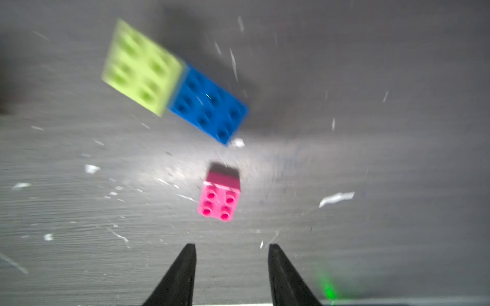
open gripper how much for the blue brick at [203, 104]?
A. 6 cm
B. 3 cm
B. 3 cm

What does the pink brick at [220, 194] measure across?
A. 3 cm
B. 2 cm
A. 3 cm

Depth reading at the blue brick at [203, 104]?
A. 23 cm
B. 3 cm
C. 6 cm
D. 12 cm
D. 12 cm

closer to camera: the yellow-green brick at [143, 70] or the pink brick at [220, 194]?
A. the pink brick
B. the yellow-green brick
B. the yellow-green brick

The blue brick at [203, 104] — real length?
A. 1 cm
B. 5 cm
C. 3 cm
B. 5 cm

